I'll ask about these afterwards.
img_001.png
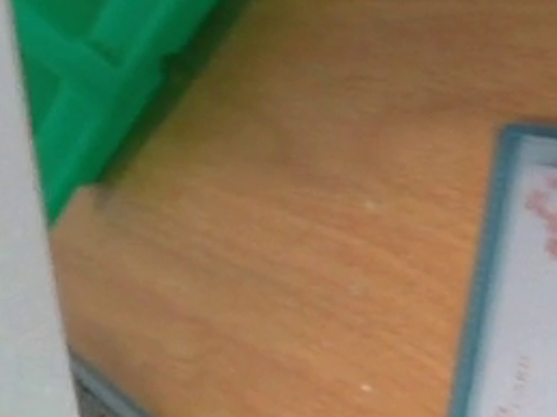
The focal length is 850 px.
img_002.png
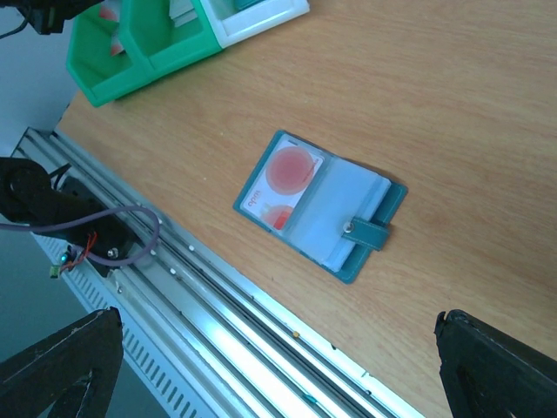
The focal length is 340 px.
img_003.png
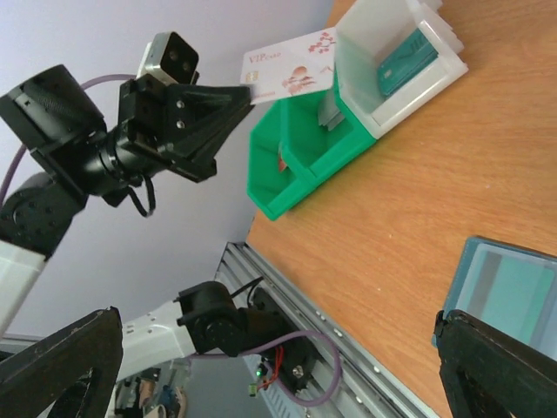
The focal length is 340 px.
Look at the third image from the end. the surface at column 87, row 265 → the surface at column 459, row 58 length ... 30.3cm
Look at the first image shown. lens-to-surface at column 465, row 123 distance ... 24.8cm
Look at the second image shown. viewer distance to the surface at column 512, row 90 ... 29.2cm
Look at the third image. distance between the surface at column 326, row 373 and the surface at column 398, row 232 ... 18.9cm
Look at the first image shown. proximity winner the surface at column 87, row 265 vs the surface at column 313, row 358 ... the surface at column 313, row 358
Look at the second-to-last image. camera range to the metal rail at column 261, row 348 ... 33.7cm
